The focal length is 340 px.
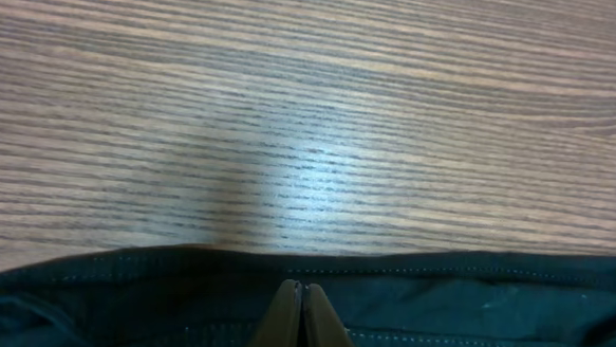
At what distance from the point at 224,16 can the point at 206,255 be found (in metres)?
0.106

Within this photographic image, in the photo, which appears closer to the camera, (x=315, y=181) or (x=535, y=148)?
(x=315, y=181)

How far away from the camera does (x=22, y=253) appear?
132 millimetres

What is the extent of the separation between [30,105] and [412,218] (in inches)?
6.75

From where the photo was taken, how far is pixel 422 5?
0.174m

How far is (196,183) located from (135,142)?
30 millimetres

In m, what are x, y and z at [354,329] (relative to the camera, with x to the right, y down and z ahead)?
(0.021, 0.069, 0.152)

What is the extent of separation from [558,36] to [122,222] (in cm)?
23.7

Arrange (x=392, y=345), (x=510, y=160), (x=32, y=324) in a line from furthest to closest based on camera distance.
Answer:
(x=510, y=160)
(x=392, y=345)
(x=32, y=324)

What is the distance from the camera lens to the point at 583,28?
0.191 metres

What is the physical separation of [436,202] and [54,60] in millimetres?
180

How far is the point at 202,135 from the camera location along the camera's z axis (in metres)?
0.148

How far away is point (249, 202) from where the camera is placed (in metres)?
0.149

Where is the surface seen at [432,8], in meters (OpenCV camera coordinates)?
(0.063, -0.083, 0.175)

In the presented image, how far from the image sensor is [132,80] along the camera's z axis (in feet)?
0.477

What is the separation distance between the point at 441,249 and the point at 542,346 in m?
0.071

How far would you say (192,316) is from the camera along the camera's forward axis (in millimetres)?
139

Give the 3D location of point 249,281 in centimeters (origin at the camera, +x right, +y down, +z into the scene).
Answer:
(-2.5, 4.6, 14.4)

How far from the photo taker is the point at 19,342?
12.6 centimetres

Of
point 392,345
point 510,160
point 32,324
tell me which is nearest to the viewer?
point 32,324

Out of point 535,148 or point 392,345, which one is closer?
point 392,345

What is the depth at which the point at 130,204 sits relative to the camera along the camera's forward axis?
0.140 metres

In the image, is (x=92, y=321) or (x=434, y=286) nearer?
(x=92, y=321)
